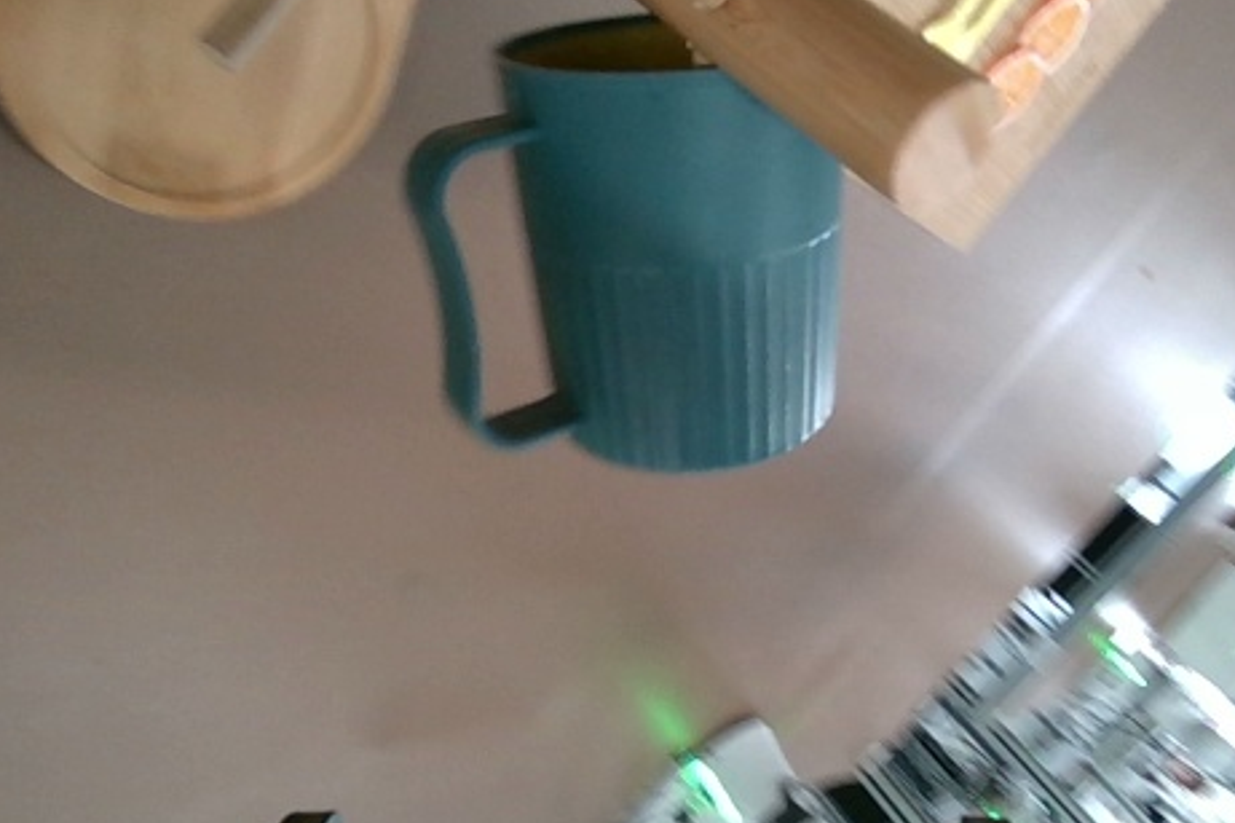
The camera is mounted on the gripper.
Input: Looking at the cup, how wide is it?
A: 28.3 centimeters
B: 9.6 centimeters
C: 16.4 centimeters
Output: B
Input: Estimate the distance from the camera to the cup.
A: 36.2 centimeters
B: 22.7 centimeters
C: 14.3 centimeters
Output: B
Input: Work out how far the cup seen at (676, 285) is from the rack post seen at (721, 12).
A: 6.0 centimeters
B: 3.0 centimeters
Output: A
